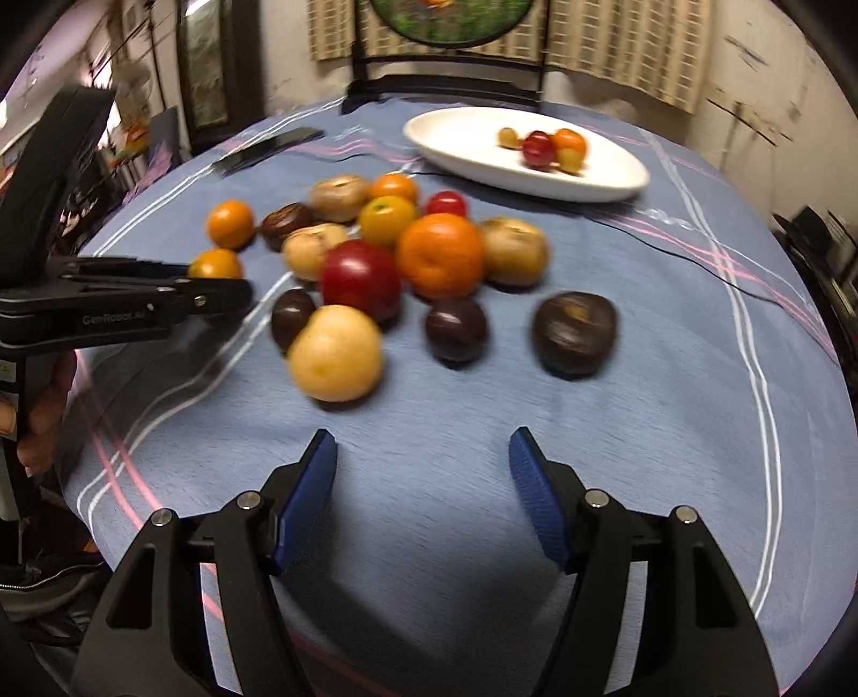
The true width of the pale yellow fruit is 3.7 centimeters.
The depth of the pale yellow fruit is 11.7 centimeters.
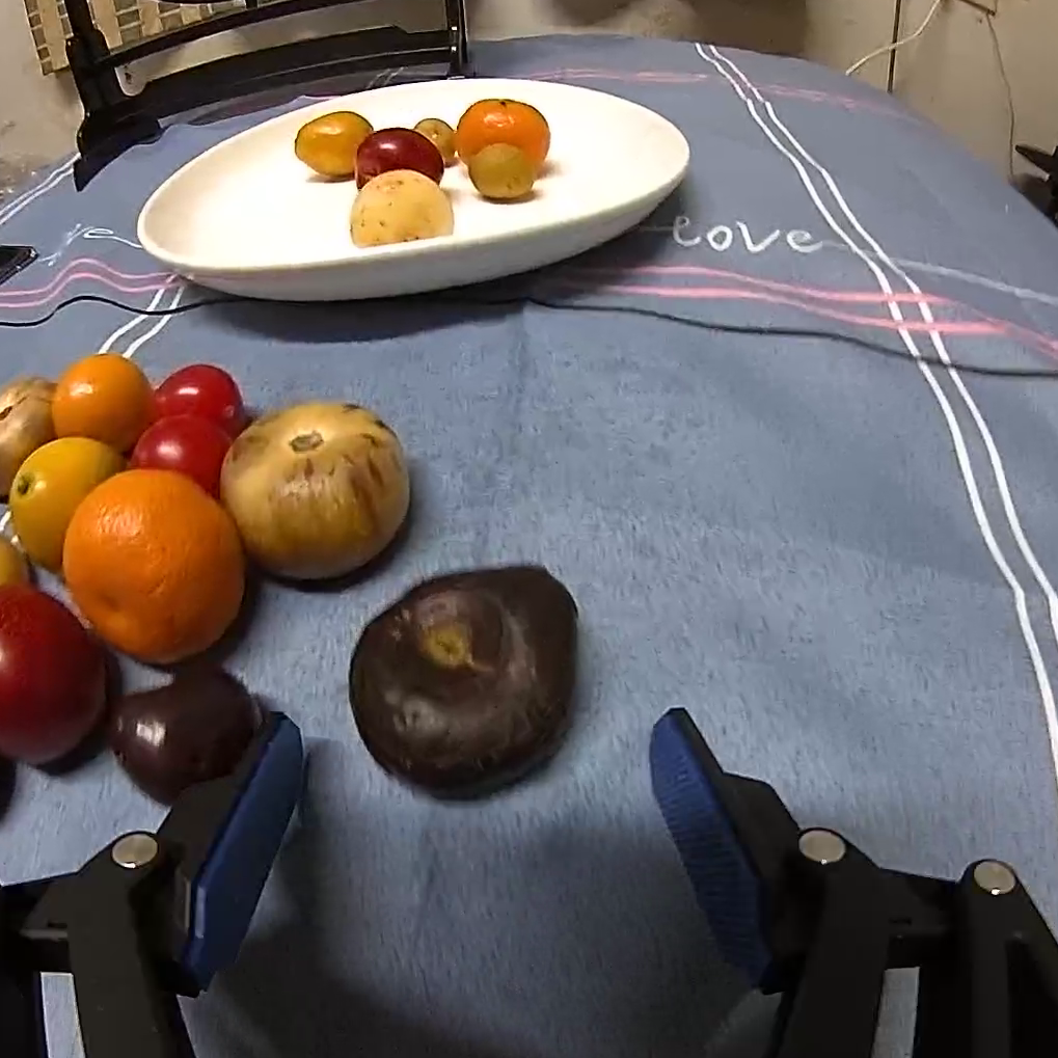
The true width of the dark purple rounded fruit is 4.2 centimeters.
The depth of the dark purple rounded fruit is 11.1 centimeters.
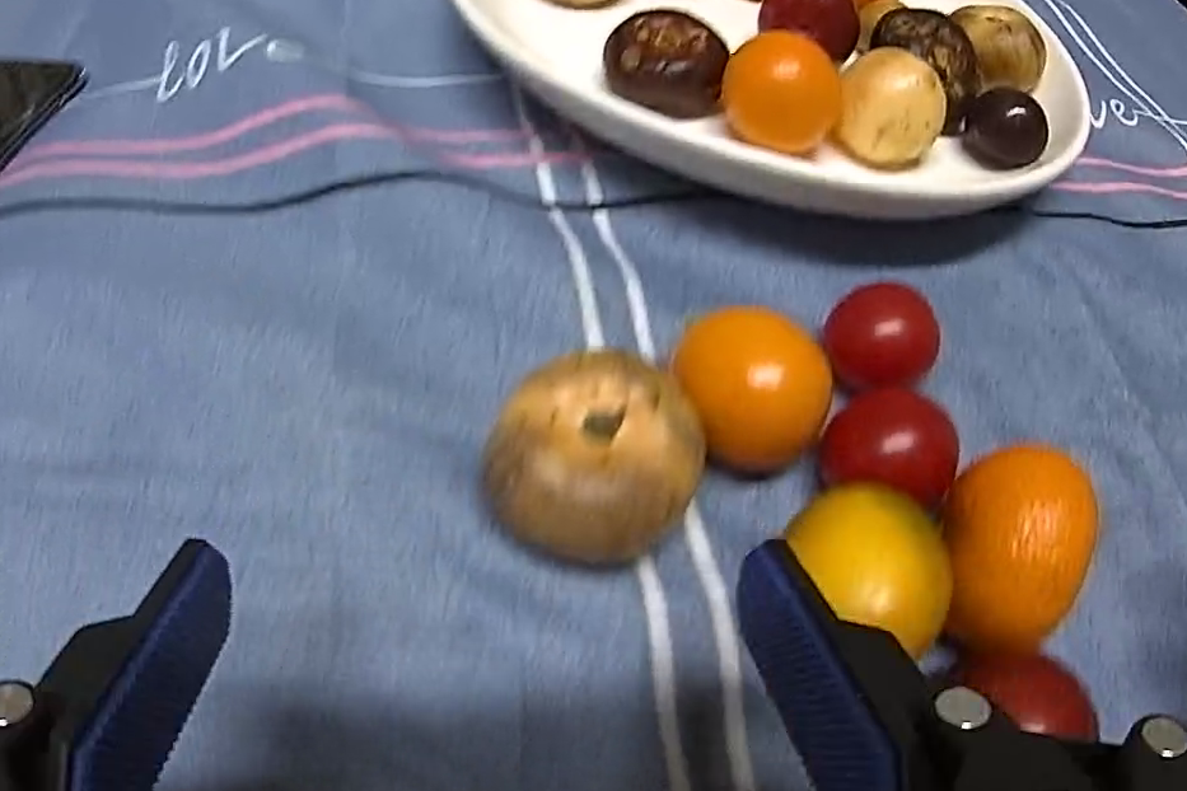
The true width of the tan fruit is 4.1 centimeters.
The depth of the tan fruit is 14.6 centimeters.
